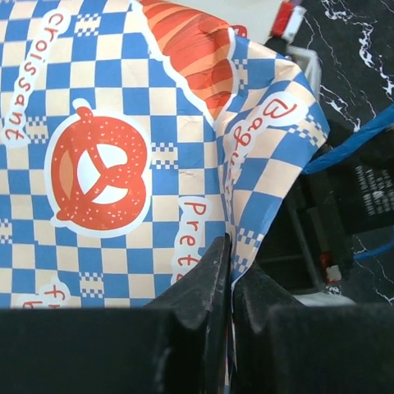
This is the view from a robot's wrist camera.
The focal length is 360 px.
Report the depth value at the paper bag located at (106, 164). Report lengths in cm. 17.9cm
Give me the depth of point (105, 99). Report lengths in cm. 17.8cm
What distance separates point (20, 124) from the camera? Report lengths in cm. 19.7cm
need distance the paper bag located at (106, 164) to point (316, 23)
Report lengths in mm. 391mm
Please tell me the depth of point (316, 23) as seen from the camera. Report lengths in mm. 444mm
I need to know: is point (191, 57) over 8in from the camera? No
